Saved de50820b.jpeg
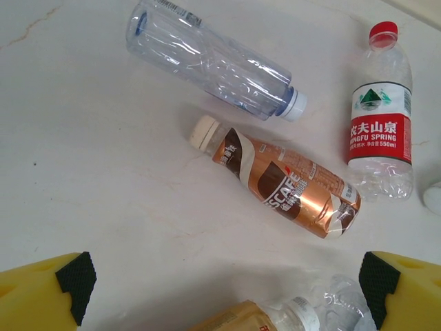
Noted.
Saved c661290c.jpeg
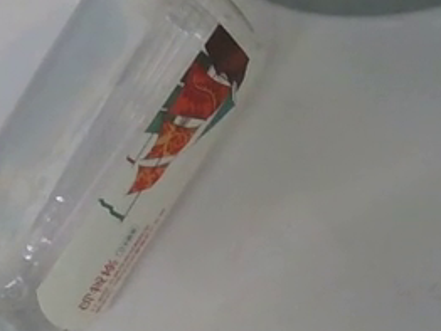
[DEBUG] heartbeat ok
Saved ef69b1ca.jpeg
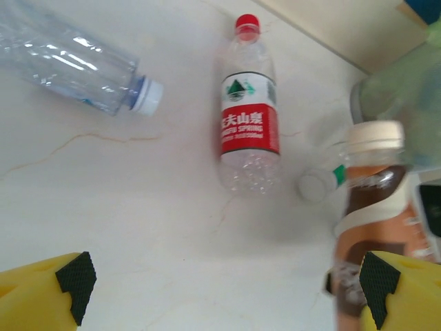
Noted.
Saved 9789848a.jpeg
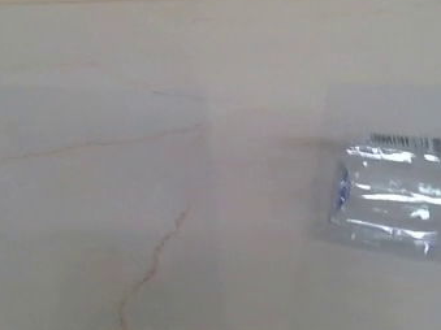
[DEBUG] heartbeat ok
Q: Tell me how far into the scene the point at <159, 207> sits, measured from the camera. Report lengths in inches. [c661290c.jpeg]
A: Approximately 9.5 inches.
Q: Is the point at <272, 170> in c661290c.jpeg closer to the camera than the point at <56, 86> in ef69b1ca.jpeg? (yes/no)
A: No.
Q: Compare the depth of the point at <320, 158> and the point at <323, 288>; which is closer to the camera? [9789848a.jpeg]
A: The point at <323, 288>.
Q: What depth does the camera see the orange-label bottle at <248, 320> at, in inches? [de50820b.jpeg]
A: Approximately 8.0 inches.
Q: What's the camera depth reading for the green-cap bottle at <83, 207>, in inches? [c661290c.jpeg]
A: Approximately 8.6 inches.
